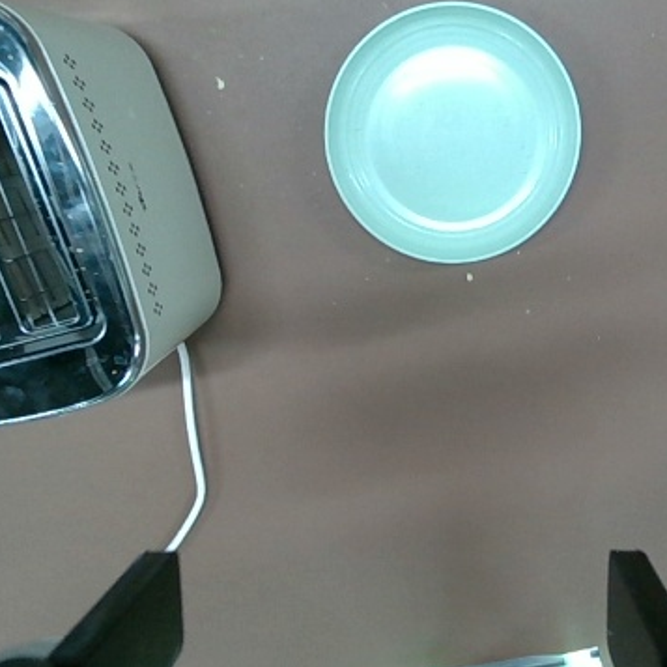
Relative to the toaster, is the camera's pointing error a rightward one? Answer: Yes.
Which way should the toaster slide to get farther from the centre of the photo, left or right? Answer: Left.
